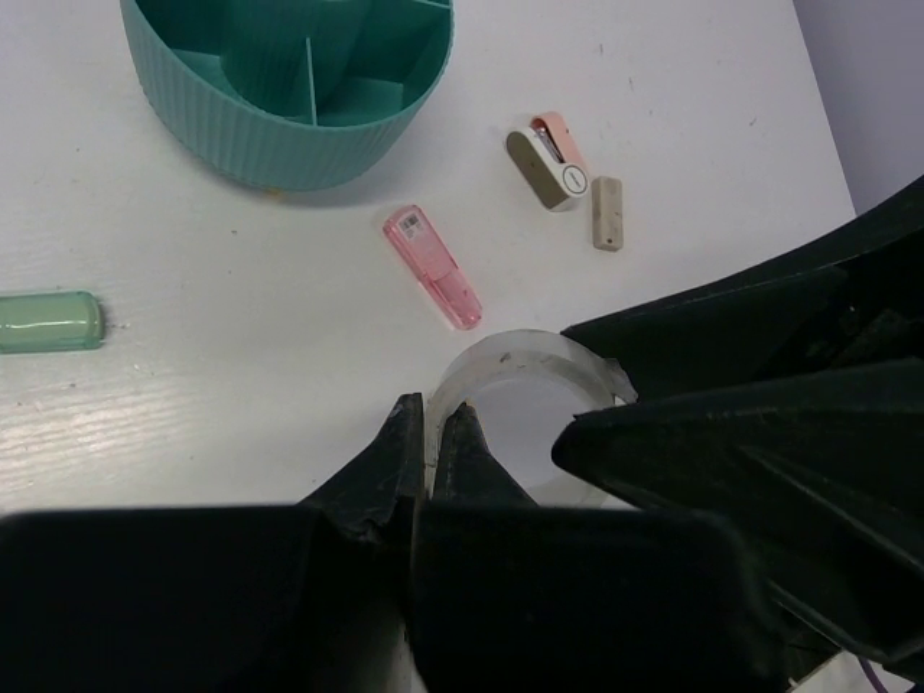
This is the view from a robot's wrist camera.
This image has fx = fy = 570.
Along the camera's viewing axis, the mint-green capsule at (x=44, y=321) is 257 mm out.
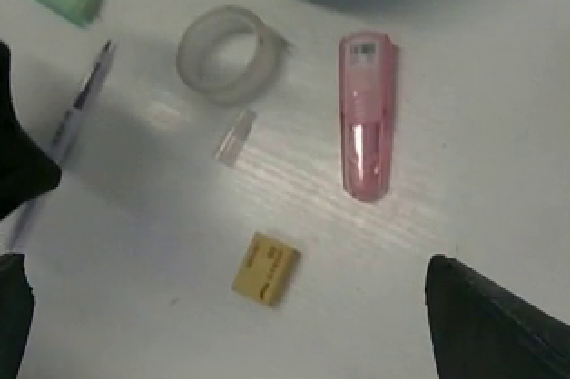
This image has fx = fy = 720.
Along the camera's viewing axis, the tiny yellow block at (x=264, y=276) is 359 mm out.
